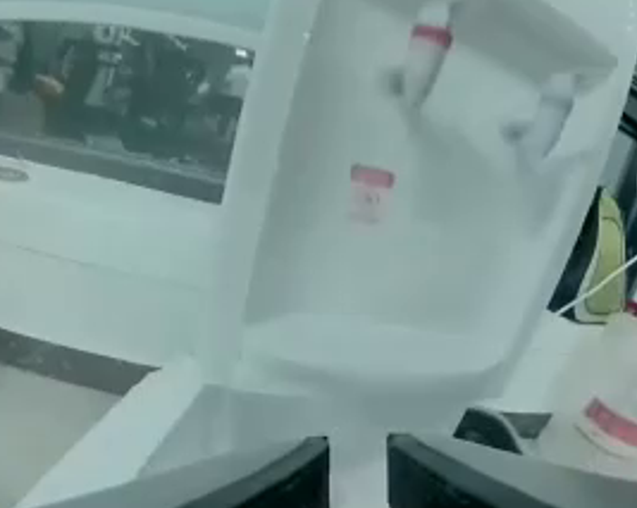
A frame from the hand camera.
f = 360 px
point 600,370 depth: 678 millimetres
real distance point 320,232 to point 466,149: 124 millimetres
measured depth of point 430,218: 269 millimetres
true distance point 356,44 to point 430,218: 137 millimetres
